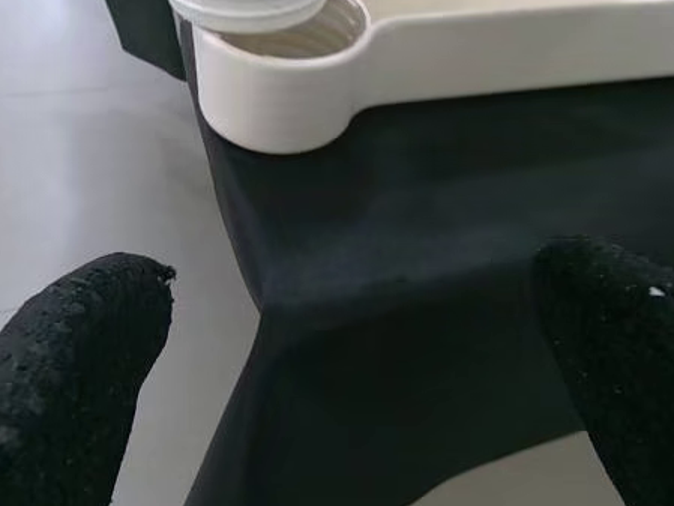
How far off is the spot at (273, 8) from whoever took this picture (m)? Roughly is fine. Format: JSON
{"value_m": 0.18}
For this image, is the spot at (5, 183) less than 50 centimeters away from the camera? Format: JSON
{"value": false}
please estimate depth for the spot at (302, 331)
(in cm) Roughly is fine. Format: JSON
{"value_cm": 18}
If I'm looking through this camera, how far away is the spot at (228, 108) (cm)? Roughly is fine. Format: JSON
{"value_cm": 20}
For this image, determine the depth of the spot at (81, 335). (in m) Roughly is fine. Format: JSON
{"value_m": 0.07}
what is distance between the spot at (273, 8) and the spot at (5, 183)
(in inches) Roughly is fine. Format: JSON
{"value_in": 33}
